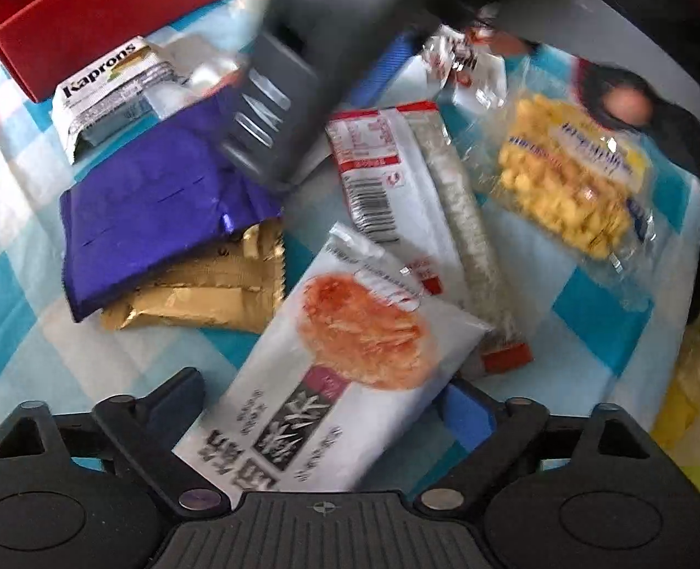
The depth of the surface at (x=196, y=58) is 20.5 cm.
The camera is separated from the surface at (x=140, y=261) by 14.7 cm.
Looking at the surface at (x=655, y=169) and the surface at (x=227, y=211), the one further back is the surface at (x=655, y=169).
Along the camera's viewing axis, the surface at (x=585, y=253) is 17.5 cm out.
